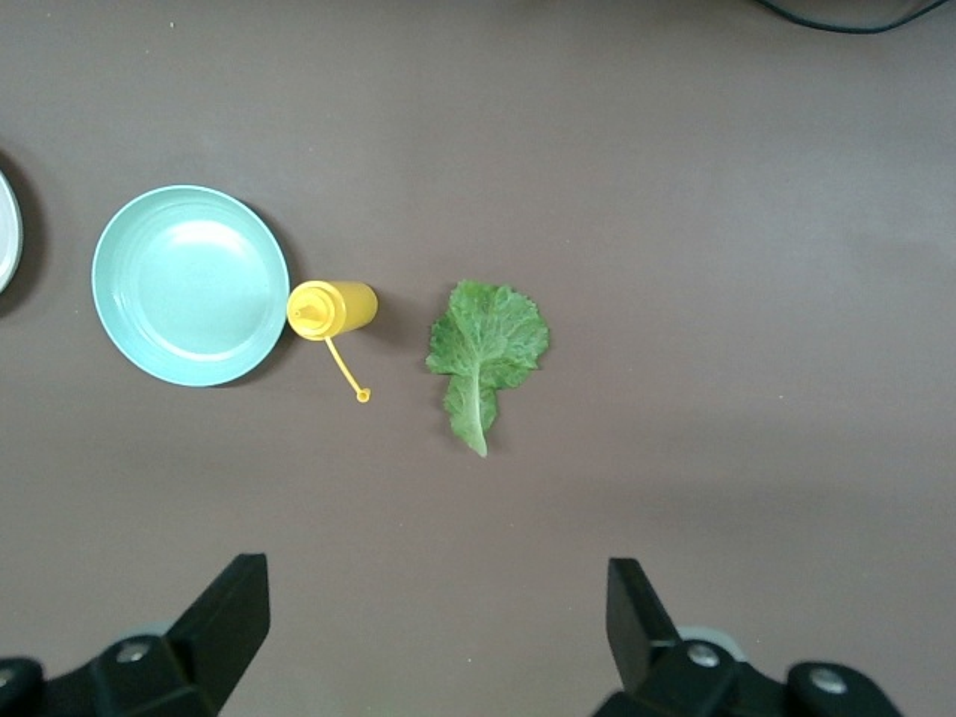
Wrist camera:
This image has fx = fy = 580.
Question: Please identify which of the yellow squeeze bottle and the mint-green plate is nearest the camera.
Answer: Of the two, the yellow squeeze bottle and the mint-green plate, the one nearest the camera is the yellow squeeze bottle.

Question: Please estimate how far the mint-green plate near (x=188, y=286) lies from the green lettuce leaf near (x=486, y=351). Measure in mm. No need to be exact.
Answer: Measured in 3D, the distance from the mint-green plate to the green lettuce leaf is 312 mm.

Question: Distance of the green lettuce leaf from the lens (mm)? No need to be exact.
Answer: The camera's distance to the green lettuce leaf comes out to 581 mm.

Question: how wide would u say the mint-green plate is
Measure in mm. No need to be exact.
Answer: The width of the mint-green plate is 199 mm.

